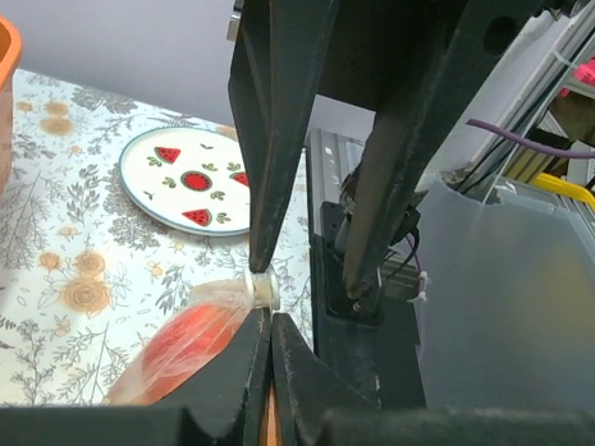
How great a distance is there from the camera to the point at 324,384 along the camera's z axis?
3.41 inches

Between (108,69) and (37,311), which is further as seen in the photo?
(108,69)

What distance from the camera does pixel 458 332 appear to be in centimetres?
61.3

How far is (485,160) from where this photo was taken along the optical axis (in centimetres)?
84.4

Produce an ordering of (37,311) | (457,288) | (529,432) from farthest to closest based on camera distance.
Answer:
(457,288)
(37,311)
(529,432)

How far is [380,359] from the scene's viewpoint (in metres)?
0.540

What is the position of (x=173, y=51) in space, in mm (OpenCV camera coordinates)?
(-183, -251, 750)

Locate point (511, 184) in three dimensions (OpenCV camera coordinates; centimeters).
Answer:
(39.5, -7.0, 95.2)

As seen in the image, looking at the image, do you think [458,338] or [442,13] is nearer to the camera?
[442,13]

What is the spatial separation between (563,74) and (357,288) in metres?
0.739

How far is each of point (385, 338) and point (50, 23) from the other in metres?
0.635

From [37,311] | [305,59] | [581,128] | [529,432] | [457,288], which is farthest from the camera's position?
[581,128]

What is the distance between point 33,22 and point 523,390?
81.5 cm

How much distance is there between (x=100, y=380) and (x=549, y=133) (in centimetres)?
104.5

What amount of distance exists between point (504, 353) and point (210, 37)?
58.6 cm

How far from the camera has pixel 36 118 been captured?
645 millimetres

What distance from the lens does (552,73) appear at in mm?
758

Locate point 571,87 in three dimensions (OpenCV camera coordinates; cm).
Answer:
(73.5, -36.2, 140.1)

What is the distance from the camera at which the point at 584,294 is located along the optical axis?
77.1cm

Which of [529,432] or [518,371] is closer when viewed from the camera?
[529,432]

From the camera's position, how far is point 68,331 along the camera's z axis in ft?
1.444

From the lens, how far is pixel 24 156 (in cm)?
58.6

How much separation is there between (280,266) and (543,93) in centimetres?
49.2
